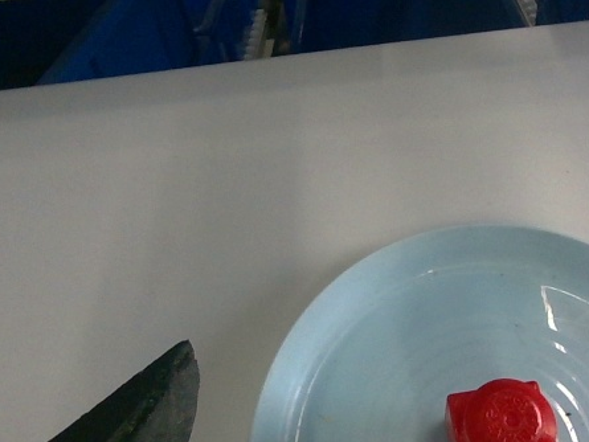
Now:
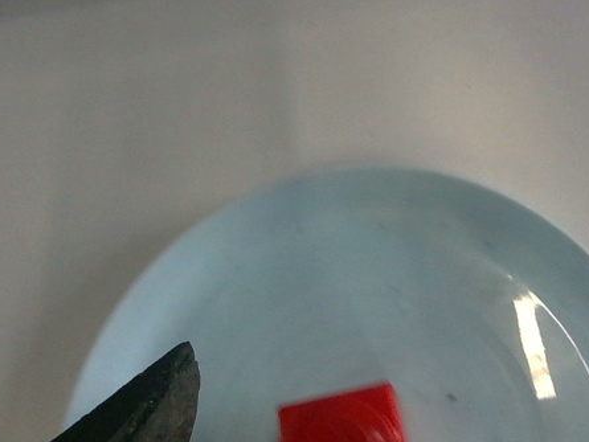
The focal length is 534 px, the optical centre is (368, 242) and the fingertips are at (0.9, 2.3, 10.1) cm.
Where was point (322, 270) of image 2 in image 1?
[454, 306]
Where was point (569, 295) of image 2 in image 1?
out of view
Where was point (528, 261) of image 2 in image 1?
out of view
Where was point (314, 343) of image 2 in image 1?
[450, 364]
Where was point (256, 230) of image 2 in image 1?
[400, 271]
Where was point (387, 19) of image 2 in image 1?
[499, 116]
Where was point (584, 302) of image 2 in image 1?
out of view
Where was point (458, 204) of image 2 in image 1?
[567, 259]
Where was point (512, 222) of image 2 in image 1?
out of view
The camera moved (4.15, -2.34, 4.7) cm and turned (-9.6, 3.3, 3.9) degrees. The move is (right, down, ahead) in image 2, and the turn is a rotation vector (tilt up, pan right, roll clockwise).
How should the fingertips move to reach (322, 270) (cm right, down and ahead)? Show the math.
In image 1: (454, 306)
Lens distortion: small
Without the rotation = (454, 306) rotated by (9.6, -3.3, -3.9) degrees = (423, 211)
Parallax in x = 423 - 322 = 101 px
Pixels from centre = 423 - 368 = 55 px
Depth = (focal length × move right - pixels from centre × move ahead) / parallax = (534 × 4.15 - 55 × 4.7) / 101 = (2216.1 - 258.5) / 101 = 1957.6 / 101 = 19.4 cm
Right of the camera = (x - centre x) × depth / focal length = (322 - 368) × 19.4 / 534 = -1.7 cm
Down from the camera = (y - centre y) × depth / focal length = (270 - 242) × 19.4 / 534 = 1.0 cm
Offset = (right, down, depth) - fingertips = (-1.7, 1.0, 19.4) - (0.9, 2.3, 10.1) = (-2.6, -1.3, 9.3) cm
Would closing now pinch that exact spot? no
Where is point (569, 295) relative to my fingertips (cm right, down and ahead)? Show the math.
In image 1: out of view, so can't triangulate
Depth by eye ≈ 17.5 cm
Right of the camera = (x - centre x) × depth / focal length = (569 - 368) × 17.5 / 534 = 6.6 cm
Down from the camera = (y - centre y) × depth / focal length = (295 - 242) × 17.5 / 534 = 1.7 cm
Offset = (right, down, depth) - fingertips = (6.6, 1.7, 17.5) - (0.9, 2.3, 10.1) = (5.7, -0.6, 7.4) cm
Would closing now pinch that exact spot? no
